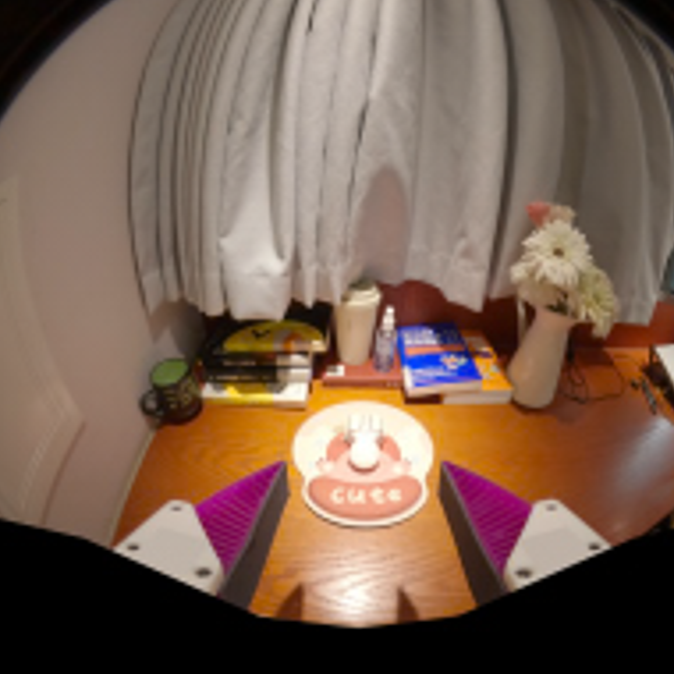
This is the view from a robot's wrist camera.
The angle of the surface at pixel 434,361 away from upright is 83°.
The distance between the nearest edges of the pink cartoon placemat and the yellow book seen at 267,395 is 1 in.
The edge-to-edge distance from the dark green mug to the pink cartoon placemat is 7 in.
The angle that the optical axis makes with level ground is 33°.
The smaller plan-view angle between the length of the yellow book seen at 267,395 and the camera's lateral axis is 3°.
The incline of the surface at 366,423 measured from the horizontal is 18°.
